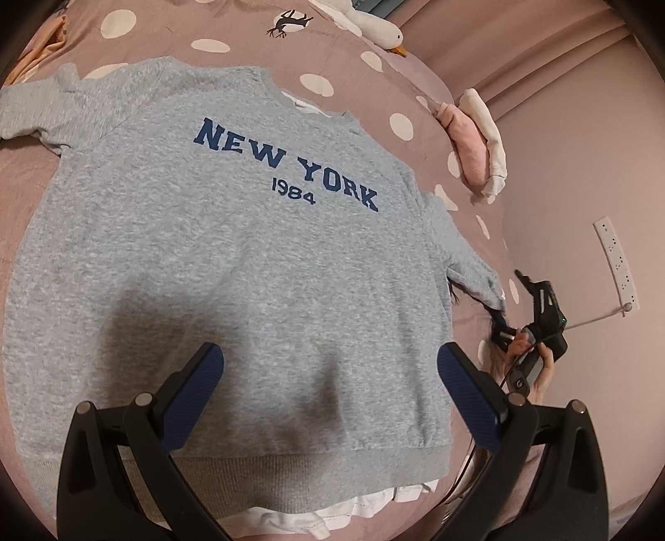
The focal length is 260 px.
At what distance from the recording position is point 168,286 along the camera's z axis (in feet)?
0.435

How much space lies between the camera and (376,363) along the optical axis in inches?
8.22

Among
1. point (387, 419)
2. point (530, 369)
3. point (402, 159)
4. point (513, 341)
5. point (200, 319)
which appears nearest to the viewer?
point (200, 319)

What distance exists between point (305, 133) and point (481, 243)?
450 millimetres

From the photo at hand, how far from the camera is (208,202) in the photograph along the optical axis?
0.172 metres

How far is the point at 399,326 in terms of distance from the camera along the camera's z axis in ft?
0.790

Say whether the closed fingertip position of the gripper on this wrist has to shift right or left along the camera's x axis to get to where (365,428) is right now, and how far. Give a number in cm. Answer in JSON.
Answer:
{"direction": "right", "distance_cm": 2.4}

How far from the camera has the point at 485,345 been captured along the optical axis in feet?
1.174

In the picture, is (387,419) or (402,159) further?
(402,159)

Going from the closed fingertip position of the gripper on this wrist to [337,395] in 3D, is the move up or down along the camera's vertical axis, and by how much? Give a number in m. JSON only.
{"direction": "down", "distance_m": 0.055}

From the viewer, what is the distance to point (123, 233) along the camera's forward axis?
0.124 m

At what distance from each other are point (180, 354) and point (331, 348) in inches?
4.25

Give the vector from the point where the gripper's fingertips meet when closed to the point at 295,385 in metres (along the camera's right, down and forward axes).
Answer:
(-0.025, 0.039, 0.022)

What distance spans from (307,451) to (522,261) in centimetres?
117.5

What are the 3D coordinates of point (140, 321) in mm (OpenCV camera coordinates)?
(-112, 29, 114)

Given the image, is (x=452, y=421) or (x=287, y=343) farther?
(x=452, y=421)

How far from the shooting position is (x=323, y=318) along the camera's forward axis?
0.631 ft

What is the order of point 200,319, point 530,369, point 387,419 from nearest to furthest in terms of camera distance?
point 200,319 < point 387,419 < point 530,369

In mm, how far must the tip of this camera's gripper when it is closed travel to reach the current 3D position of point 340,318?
72

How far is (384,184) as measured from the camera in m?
0.326

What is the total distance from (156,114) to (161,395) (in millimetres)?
241

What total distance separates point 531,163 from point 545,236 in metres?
0.424

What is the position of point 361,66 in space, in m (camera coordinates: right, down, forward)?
(0.056, -0.424, 0.399)

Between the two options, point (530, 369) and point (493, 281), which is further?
point (493, 281)

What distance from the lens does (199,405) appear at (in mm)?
80

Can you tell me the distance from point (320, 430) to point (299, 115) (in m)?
0.341

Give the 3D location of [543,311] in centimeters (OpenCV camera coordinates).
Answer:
(33.4, 6.3, 30.1)
